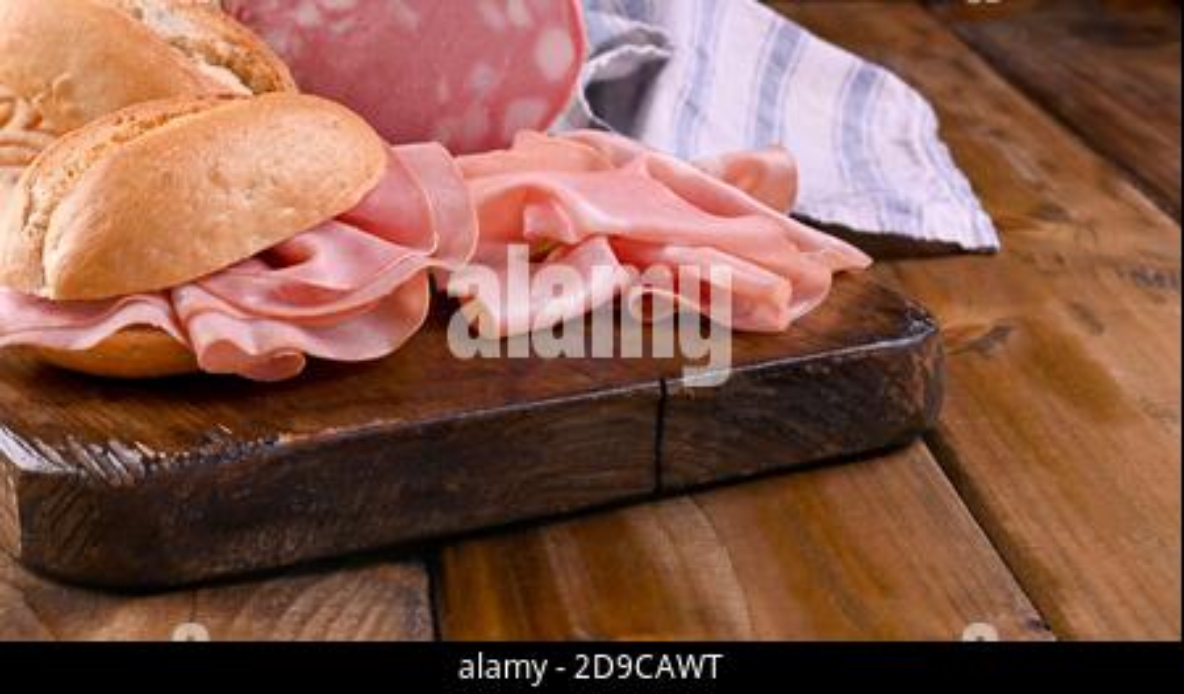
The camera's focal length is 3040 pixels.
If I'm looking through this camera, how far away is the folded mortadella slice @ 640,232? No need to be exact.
In this image, the depth of the folded mortadella slice @ 640,232 is roughly 0.94 m.
